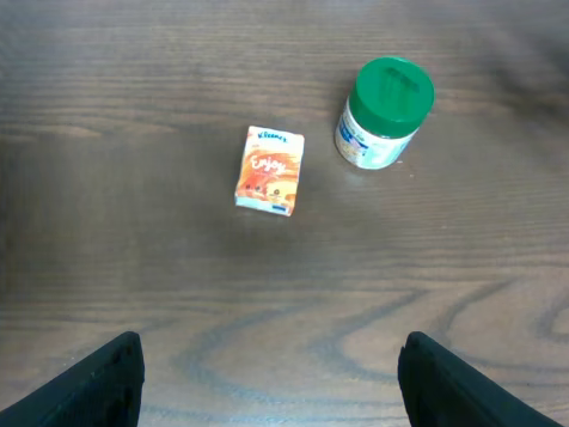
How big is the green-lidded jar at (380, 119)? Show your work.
True span ≈ 9.9 cm
Opposite edges: (357, 166), (409, 61)
Apparent span = sqrt((409 - 357)^2 + (166 - 61)^2) = 117 px
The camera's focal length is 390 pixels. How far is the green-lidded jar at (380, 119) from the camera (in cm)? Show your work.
Distance = focal length * true span / apparent span = 390 * 9.9 / 117 = 33.0 cm
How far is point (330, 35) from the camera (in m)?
0.442
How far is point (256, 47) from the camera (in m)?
0.429
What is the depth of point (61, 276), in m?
0.325
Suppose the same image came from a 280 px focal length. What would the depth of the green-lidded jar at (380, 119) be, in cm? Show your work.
Distance = focal length * true span / apparent span = 280 * 9.9 / 117 = 23.7 cm
